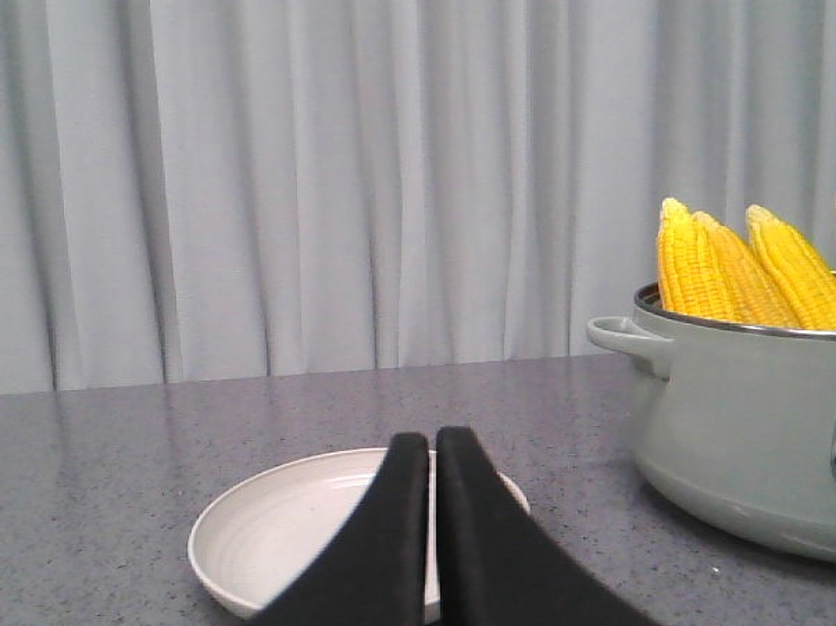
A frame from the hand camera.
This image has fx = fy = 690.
Query: Where would you grab the corn, its left or right side, to pull it in toward the middle of the image?
a) left b) right
Result: a
Query: Looking at a transparency of this image from its reverse side, is the corn to the left or right?
a) right b) left
Result: b
Query: To hold on to the pot at (x=760, y=422) with a single half-width crop, which side should I cut away, left or right?
a) right b) left
Result: b
